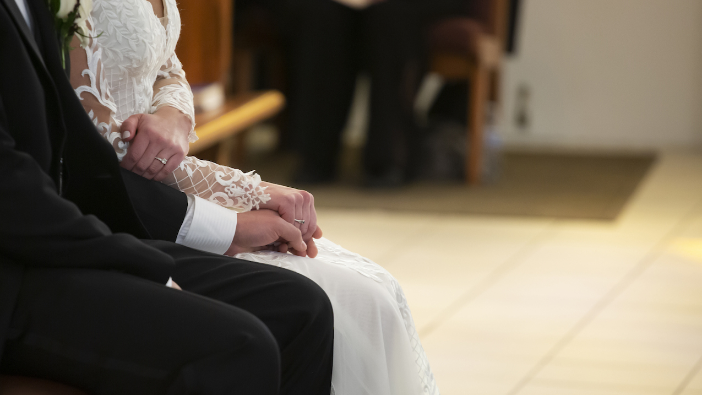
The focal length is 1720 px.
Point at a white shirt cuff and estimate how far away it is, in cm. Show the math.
Pixel: (207, 226)
Edges: (185, 217), (234, 238)
Apparent size = √((234 - 185)² + (238 - 217)²) = 53 px
Physical size ≈ 7.8 cm
Depth = focal length × physical size / apparent size = 1720 × 7.8 / 53 = 253.1 cm
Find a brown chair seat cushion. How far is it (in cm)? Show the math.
Pixel: (456, 36)
Edges: (429, 37), (483, 34)
Apparent size = √((483 - 429)² + (37 - 34)²) = 54 px
Physical size ≈ 14.3 cm
Depth = focal length × physical size / apparent size = 1720 × 14.3 / 54 = 455.5 cm
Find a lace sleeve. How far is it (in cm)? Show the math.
Pixel: (219, 184)
Edges: (173, 171), (269, 198)
Apparent size = √((269 - 173)² + (198 - 171)²) = 100 px
Physical size ≈ 14.9 cm
Depth = focal length × physical size / apparent size = 1720 × 14.9 / 100 = 256.3 cm
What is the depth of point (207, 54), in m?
3.633
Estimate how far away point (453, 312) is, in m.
3.490
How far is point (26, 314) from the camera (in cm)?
231.4
